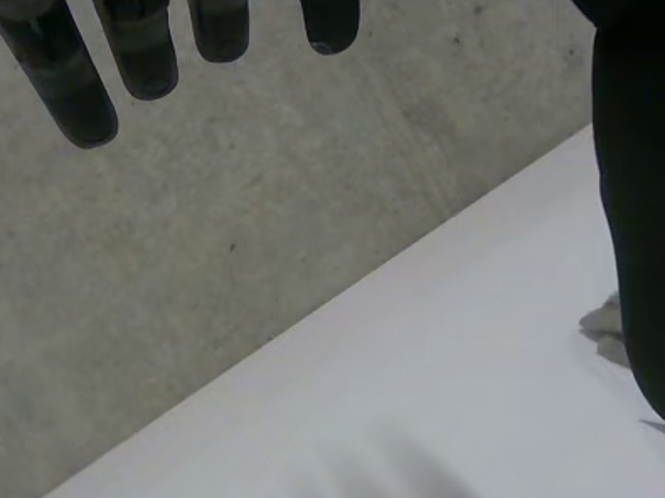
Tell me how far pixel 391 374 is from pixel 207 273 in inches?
10.78

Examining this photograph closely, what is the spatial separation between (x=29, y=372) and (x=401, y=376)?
38.3 centimetres

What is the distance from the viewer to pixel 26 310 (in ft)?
2.017

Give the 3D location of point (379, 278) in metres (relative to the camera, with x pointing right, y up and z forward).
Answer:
(0.047, -0.030, 0.652)

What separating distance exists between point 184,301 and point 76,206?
0.132 m

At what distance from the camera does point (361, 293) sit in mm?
647

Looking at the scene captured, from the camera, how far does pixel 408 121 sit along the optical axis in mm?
689

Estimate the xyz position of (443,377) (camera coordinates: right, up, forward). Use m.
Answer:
(0.068, -0.078, 0.395)

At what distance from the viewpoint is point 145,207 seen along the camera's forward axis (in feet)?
2.076

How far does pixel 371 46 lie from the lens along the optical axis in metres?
0.673

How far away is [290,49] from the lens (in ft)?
2.145

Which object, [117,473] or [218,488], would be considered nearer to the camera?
[218,488]

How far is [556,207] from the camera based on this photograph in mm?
546

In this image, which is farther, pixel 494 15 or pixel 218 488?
pixel 494 15

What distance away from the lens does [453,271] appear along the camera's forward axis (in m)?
0.550

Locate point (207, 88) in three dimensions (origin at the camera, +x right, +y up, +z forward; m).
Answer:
(-0.116, 0.150, 0.638)

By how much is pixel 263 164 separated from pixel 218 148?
45mm

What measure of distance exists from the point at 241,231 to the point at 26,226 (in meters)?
0.194

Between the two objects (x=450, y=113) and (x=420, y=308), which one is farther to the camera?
(x=450, y=113)

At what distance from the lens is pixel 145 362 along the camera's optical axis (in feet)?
2.116

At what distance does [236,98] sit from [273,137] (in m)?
0.050
